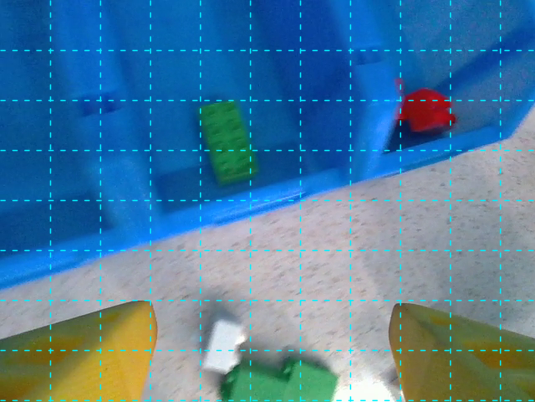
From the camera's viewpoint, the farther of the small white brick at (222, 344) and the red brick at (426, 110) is the red brick.
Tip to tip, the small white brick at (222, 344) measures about thirty-seven millimetres.
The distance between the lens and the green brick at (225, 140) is two hundred fifty-eight millimetres.
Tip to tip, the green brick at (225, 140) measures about sixty-six millimetres.
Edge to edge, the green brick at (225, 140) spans thirty-four millimetres.
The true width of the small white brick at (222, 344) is twenty-two millimetres.
